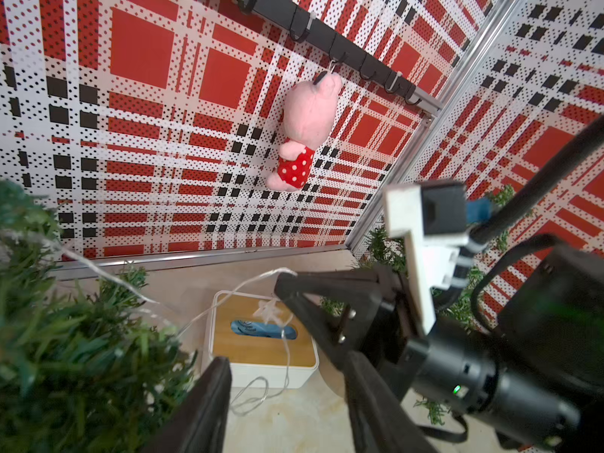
Input: Where along the depth axis is the tissue box at (258, 348), counting from the camera?
Output: 394 millimetres.
Input: How much do the fingers need to go left or right to get in line with the tissue box at (258, 348)?
Output: Left 44 millimetres.
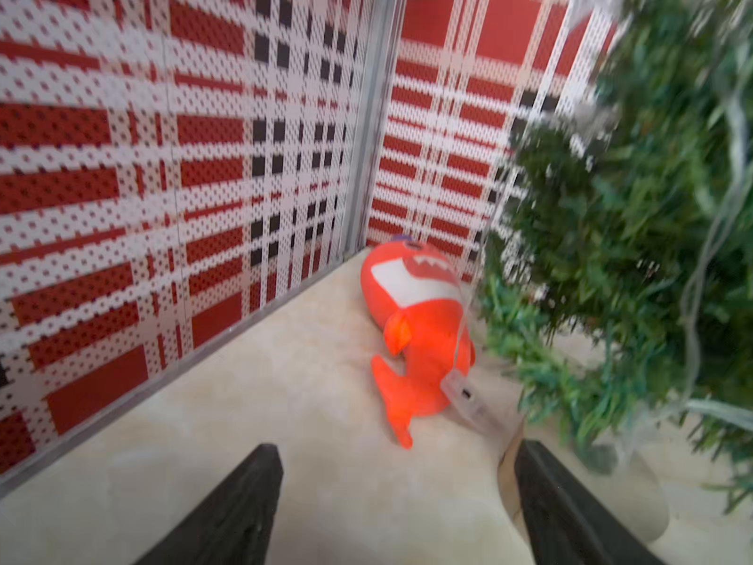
Input: Where along the depth axis is the red plush fish at (410, 333), counting from the camera?
Output: 298 millimetres.
Input: How much do the fingers need to go left or right to get in line with the red plush fish at (410, 333)?
Output: Right 12 millimetres.
